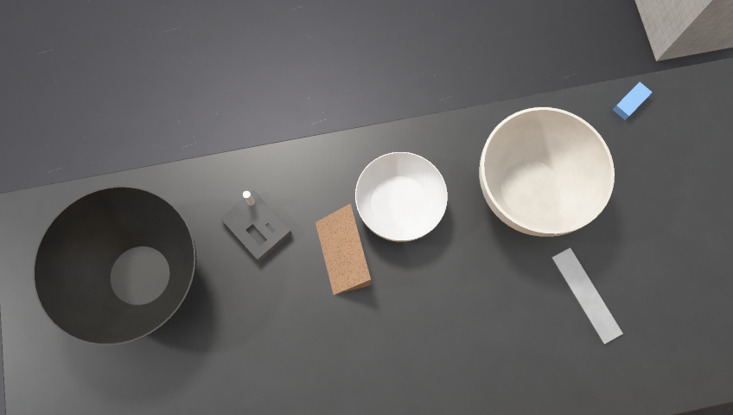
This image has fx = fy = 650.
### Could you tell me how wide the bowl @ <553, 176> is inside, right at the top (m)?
0.173

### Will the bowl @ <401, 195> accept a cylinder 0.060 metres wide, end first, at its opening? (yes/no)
yes

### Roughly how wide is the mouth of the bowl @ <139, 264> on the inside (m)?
0.204

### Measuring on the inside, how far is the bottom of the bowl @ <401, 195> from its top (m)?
0.043

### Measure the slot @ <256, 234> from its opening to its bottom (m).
0.009

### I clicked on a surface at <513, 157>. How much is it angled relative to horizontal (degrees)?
44

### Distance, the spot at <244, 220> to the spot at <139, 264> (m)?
0.163

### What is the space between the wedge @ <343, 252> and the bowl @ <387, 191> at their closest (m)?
0.007

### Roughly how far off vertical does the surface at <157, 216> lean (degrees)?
33

